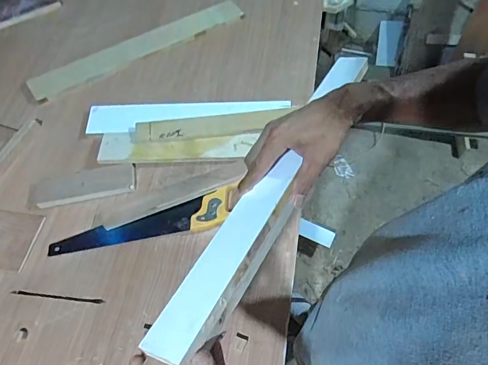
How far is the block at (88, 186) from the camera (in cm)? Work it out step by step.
Endpoints: (28, 196), (135, 175)
Physical size ≈ 22.7 cm
Size in pixels = sqrt((135 - 28)^2 + (196 - 175)^2) = 109 px
Focal length ≈ 370 px
Distance = focal length * physical size / size in pixels = 370 * 22.7 / 109 = 77.1 cm
